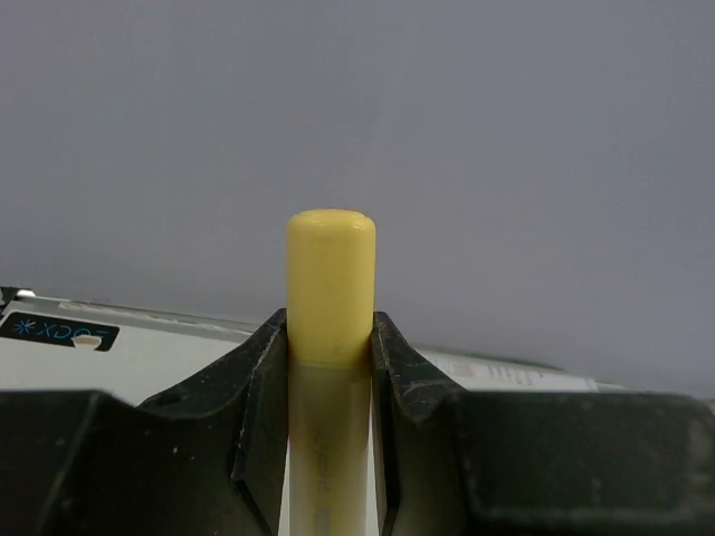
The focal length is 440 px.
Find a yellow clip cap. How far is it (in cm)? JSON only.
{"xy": [331, 242], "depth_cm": 11.2}
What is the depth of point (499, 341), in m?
0.58
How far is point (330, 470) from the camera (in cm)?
12.6
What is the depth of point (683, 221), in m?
0.46
